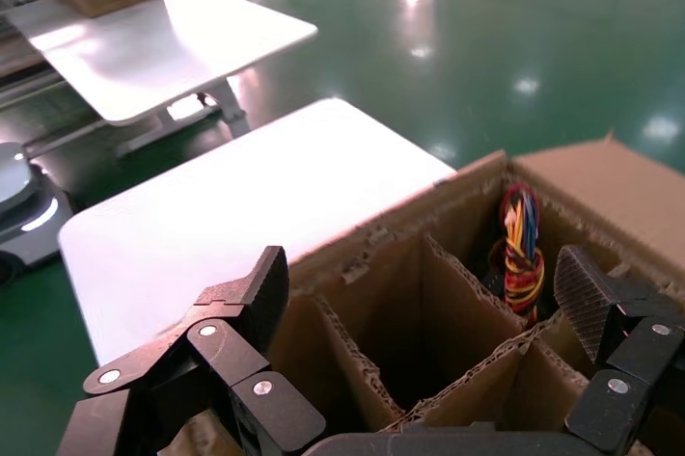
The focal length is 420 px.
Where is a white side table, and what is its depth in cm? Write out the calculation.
Location: (222, 213)
Edge pixels: (76, 297), (390, 129)
Size in pixels = √((390 - 76)² + (297 - 129)²) = 356 px
Real size ≈ 60.2 cm
Depth = focal length · real size / size in pixels = 420 · 60.2 / 356 = 71.0 cm
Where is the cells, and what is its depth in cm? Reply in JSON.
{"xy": [424, 290], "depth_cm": 31.6}
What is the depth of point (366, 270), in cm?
26.8
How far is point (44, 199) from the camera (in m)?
1.491
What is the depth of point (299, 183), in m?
0.755
